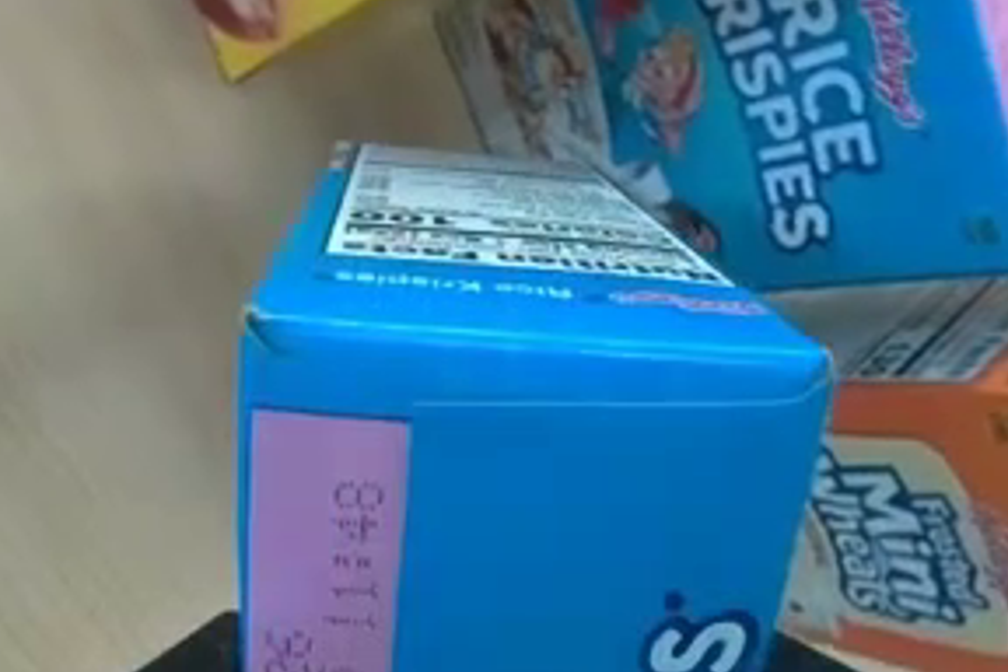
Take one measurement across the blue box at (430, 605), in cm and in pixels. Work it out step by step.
True size ≈ 4.1 cm
Edge pixels: (240, 595), (778, 625)
Size in the image = sqrt((778 - 240)^2 + (625 - 595)^2) = 539 px
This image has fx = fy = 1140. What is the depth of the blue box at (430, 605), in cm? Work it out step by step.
Distance = focal length * true size / size in the image = 1140 * 4.1 / 539 = 8.7 cm
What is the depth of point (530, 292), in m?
0.090
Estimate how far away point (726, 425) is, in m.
0.081
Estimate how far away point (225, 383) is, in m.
0.235
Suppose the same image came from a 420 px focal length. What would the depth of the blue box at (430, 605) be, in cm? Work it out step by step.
Distance = focal length * true size / size in the image = 420 * 4.1 / 539 = 3.2 cm
